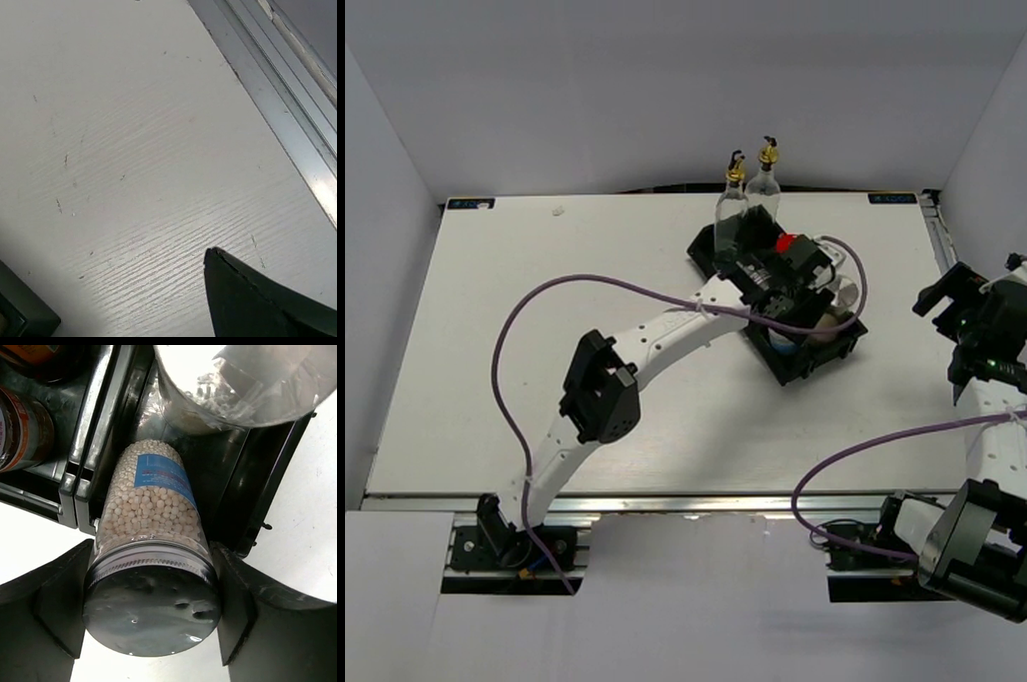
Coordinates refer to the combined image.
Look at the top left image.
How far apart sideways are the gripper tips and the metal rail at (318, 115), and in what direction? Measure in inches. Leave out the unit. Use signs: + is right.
6.8

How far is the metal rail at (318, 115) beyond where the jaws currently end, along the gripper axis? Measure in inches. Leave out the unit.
7.3

